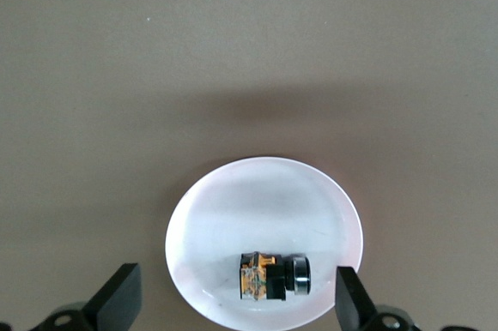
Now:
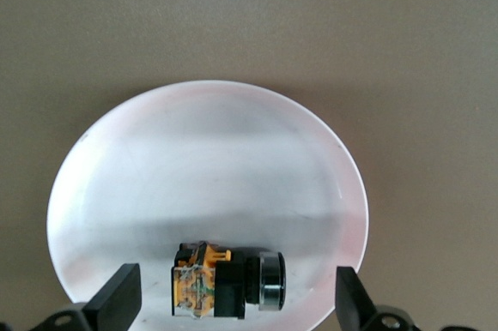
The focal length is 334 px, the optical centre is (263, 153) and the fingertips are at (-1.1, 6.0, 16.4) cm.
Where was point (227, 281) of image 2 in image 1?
[273, 276]
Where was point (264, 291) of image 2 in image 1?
[297, 282]
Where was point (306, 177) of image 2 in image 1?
[320, 209]
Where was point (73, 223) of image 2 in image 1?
[177, 243]
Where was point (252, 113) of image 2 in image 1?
[283, 171]
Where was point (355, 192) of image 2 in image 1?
[352, 217]
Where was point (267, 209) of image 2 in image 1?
[297, 230]
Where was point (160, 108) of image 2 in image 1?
[226, 172]
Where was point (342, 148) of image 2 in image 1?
[341, 191]
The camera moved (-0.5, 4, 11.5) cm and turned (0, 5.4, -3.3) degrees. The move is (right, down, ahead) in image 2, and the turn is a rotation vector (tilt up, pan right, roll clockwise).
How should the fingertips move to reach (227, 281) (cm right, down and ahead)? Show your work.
In image 1: (273, 276)
Lens distortion: small
With the camera's turn undone = (273, 276) rotated by (0, -5.4, 3.3) degrees = (234, 276)
Parallax in x = 234 - 227 = 7 px, too small to triangulate
Depth ~ 19.1 cm
Right of the camera = (x - centre x) * depth / focal length = (227 - 263) * 19.1 / 334 = -2.1 cm
Down from the camera = (y - centre y) * depth / focal length = (281 - 153) * 19.1 / 334 = 7.3 cm
From the fingertips = (right, down, depth) - fingertips = (-2.1, 7.3, 19.1) - (-1.1, 6.0, 16.4) = (-1.0, 1.3, 2.7) cm
Is that point where the fingertips would close? no
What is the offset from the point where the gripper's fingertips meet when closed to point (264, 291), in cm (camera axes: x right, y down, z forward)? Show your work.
In image 1: (297, 282)
Lens distortion: small
With the camera's turn undone = (297, 282) rotated by (0, -5.4, 3.3) degrees = (258, 282)
Parallax in y = 282 - 291 = -9 px, too small to triangulate
Depth ~ 19.6 cm
Right of the camera = (x - centre x) * depth / focal length = (264 - 263) * 19.6 / 334 = 0.1 cm
Down from the camera = (y - centre y) * depth / focal length = (291 - 153) * 19.6 / 334 = 8.1 cm
From the fingertips = (right, down, depth) - fingertips = (0.1, 8.1, 19.6) - (-1.1, 6.0, 16.4) = (1.2, 2.1, 3.2) cm
Is that point where the fingertips would close? no
